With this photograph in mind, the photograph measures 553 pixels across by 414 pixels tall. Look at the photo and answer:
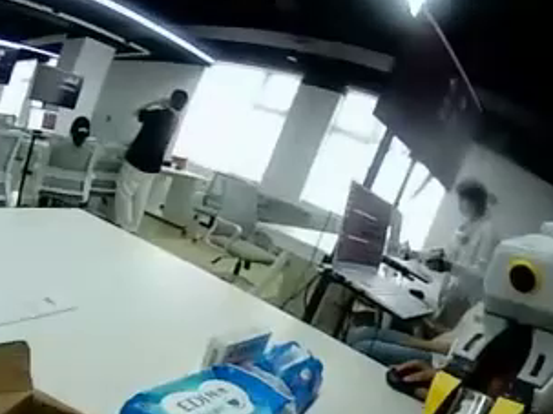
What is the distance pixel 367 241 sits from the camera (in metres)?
1.139

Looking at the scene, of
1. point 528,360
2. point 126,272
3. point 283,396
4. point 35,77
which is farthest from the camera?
point 35,77

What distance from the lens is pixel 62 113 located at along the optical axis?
3.285 meters

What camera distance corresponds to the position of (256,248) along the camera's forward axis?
3069mm

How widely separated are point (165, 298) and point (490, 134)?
4.182 metres

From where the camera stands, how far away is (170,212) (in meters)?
4.516

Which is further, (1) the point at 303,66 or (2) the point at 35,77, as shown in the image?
(1) the point at 303,66

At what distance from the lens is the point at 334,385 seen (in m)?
0.577

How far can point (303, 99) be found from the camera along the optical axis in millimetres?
4781

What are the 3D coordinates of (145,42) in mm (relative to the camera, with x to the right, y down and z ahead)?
(-1820, -2545, 5101)

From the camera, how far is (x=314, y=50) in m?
4.221

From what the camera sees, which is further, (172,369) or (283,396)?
(172,369)

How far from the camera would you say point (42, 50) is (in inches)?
197.80

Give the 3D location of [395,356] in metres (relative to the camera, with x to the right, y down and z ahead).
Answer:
(0.530, 0.630, 1.536)

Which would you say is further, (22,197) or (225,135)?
(225,135)

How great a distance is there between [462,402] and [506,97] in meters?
3.981

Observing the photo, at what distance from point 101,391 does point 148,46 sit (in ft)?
18.873

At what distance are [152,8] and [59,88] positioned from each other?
187.7 centimetres

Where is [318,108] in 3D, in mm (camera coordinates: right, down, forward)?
(515, -1258, 4714)

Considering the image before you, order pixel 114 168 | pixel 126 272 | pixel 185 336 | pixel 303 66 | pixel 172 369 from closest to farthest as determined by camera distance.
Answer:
pixel 172 369, pixel 185 336, pixel 126 272, pixel 114 168, pixel 303 66

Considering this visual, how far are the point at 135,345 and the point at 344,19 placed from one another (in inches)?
151.55

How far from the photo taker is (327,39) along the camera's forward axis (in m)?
4.062

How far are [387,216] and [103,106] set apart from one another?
18.201 ft
